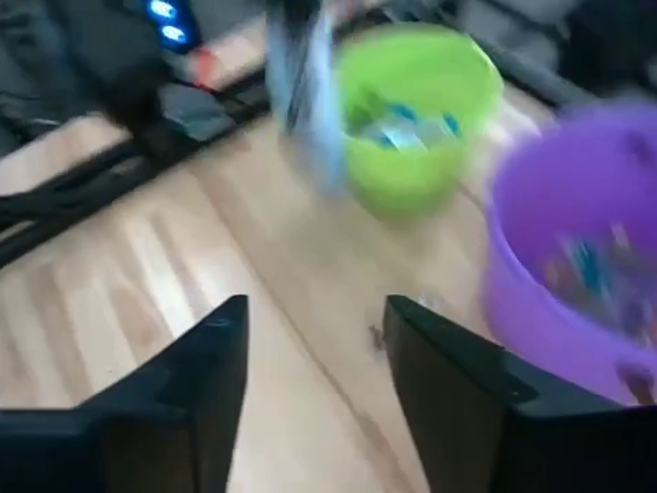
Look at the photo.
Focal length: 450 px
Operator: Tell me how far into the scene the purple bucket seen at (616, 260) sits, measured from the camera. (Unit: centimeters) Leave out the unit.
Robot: 37.3
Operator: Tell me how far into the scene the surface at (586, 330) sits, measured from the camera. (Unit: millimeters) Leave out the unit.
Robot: 234
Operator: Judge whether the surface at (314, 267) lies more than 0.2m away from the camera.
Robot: yes
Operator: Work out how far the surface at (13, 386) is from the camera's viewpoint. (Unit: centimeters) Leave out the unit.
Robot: 39.7
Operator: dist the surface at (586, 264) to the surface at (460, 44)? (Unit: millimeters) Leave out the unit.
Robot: 212
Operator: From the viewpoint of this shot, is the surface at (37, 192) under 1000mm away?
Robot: yes
